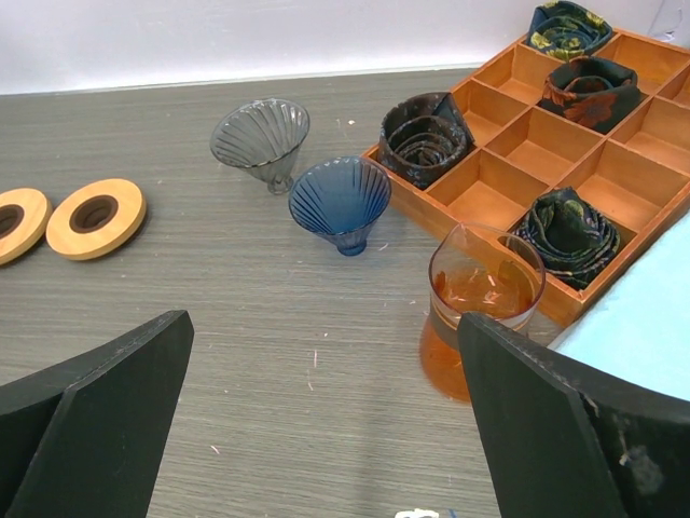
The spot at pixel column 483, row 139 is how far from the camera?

0.548 m

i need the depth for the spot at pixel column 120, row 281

0.511 m

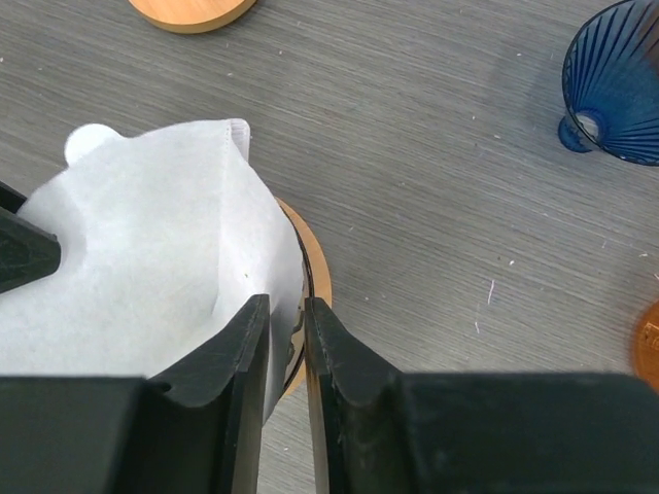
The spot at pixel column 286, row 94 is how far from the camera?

0.338 m

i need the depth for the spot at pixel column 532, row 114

0.331 m

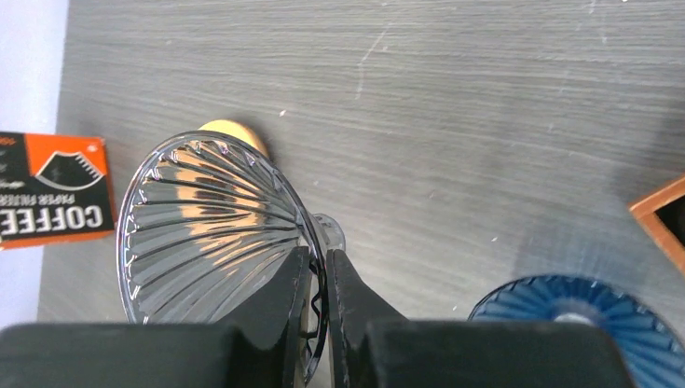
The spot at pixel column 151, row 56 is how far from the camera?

0.489 m

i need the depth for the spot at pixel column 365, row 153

0.331 m

